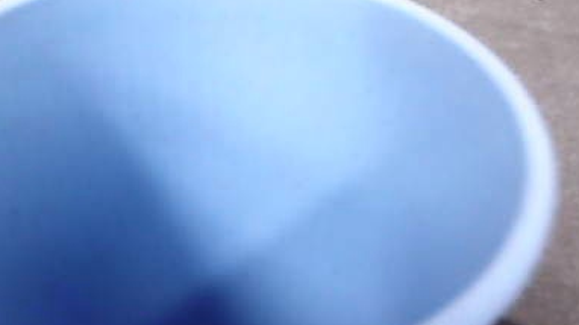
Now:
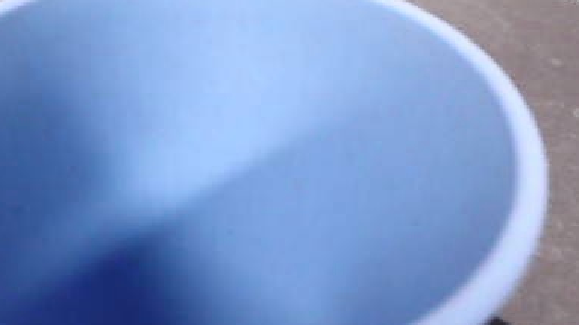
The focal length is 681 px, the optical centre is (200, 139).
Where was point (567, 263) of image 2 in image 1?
out of view
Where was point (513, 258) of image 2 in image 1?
on the gripper
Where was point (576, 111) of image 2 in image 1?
out of view
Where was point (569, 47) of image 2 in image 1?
out of view
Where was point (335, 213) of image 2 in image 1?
out of view
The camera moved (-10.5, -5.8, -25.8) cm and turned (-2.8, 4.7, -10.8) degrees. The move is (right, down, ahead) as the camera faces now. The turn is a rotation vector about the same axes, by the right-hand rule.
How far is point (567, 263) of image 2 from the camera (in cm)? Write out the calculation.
Match in image 1: out of view, so can't triangulate
Estimated depth: about 47.3 cm
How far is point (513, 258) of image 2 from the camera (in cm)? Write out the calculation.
Match in image 1: it moves with the camera, so can't triangulate
Estimated depth: about 6.3 cm
